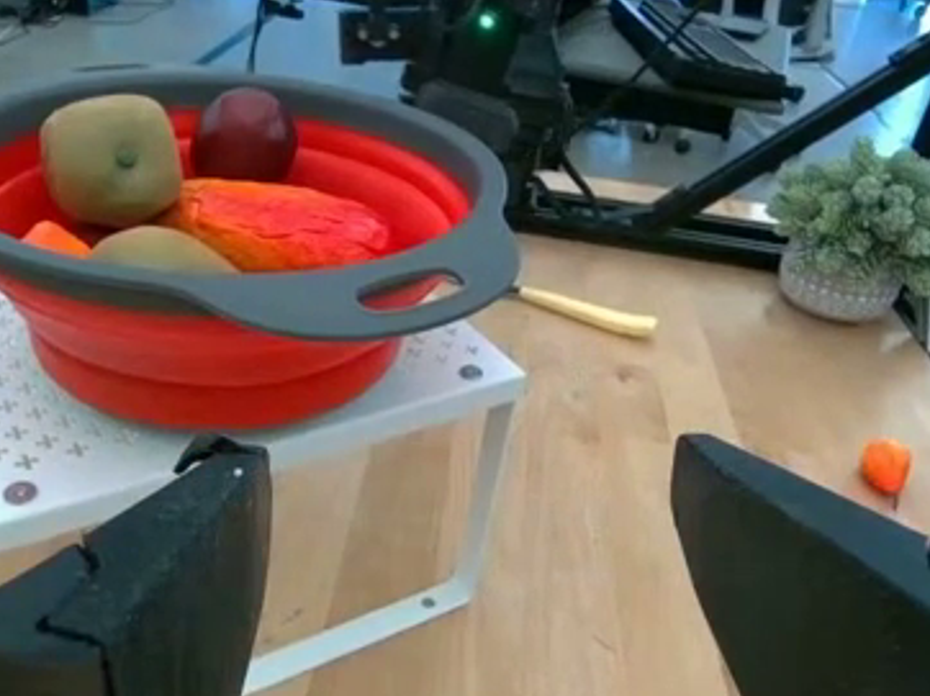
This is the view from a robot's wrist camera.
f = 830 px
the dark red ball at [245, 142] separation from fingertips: 255 mm
